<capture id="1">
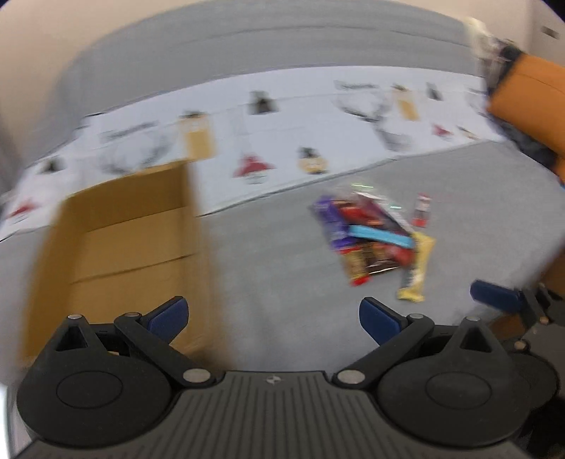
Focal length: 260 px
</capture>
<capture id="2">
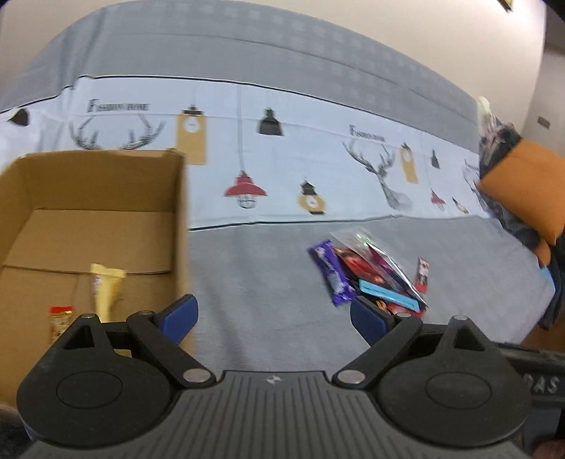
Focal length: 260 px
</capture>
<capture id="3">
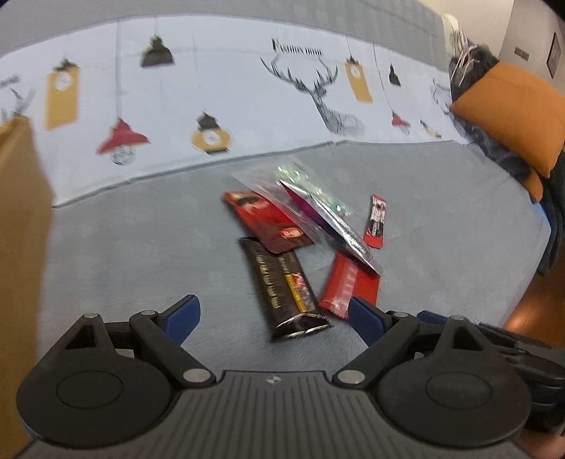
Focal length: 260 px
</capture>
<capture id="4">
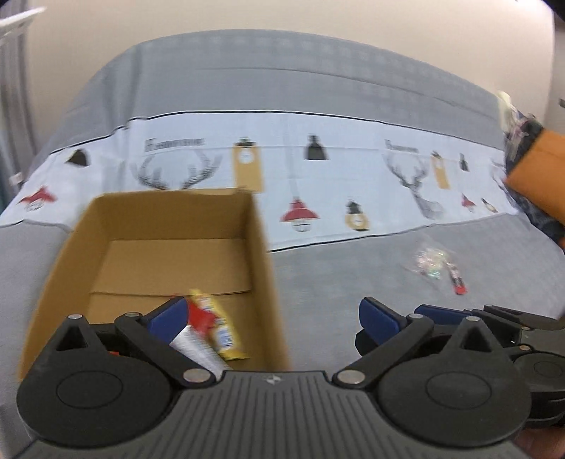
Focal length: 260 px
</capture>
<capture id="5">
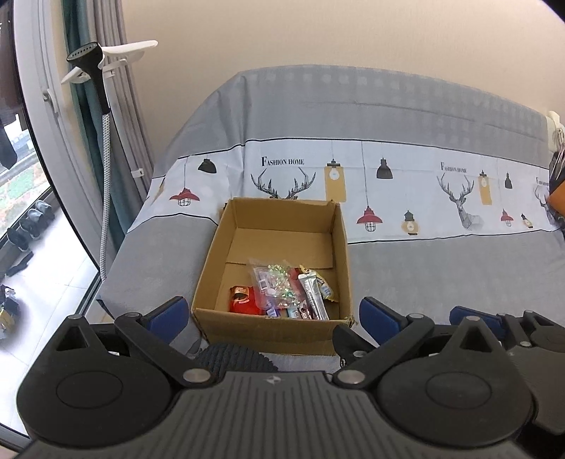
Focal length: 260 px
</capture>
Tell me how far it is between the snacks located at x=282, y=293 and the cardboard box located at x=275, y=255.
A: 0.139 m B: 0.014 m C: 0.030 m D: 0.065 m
A
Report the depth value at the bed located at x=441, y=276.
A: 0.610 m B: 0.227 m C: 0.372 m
A
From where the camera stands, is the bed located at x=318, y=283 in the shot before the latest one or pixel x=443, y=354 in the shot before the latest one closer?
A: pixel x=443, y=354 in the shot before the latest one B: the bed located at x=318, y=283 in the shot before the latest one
A
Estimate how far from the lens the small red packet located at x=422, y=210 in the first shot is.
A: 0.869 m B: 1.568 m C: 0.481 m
C
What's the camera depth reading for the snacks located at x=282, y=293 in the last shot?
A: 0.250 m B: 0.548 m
B
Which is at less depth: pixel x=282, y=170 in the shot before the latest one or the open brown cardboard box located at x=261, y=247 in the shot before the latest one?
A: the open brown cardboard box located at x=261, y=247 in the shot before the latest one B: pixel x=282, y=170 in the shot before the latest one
A
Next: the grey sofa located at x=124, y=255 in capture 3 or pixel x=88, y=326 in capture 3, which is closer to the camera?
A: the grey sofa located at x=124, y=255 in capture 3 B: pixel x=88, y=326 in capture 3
B
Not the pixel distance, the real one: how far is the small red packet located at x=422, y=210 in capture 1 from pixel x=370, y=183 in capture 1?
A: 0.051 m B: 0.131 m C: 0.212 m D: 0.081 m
B
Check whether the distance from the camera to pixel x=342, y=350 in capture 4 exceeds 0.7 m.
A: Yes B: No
B
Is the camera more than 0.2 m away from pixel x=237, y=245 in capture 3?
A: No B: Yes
B
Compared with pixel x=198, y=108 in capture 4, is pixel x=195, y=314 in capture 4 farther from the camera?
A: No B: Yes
A
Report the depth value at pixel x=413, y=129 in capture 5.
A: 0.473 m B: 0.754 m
B
